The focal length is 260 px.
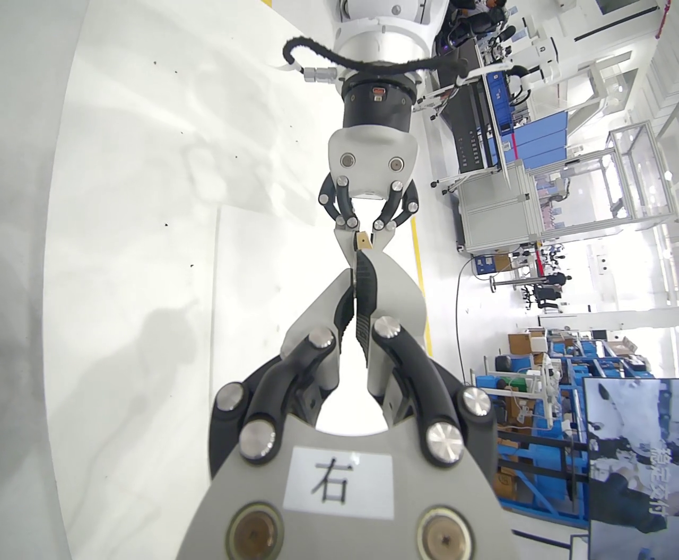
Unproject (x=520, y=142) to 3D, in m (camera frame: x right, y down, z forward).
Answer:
(4.197, -2.944, 5.787)

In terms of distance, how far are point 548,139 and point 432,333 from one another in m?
6.190

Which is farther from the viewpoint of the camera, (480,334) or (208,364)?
(480,334)

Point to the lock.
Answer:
(363,242)

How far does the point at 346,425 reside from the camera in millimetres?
366

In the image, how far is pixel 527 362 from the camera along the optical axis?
3.736 meters

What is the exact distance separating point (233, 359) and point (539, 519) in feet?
11.768

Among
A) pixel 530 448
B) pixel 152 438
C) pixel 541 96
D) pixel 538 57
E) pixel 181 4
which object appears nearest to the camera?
pixel 152 438

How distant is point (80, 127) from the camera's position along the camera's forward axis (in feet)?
0.652

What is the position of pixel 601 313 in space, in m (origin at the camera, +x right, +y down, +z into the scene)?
(5.674, 1.039, 5.213)

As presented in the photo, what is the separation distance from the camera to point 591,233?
7.985 ft

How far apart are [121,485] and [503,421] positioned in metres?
2.640

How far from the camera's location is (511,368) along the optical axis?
3708mm

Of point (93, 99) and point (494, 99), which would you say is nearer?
point (93, 99)

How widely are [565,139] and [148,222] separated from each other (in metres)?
7.825

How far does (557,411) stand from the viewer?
96.42 inches

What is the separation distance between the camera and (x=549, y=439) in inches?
72.10

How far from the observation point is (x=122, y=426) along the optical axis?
194 millimetres
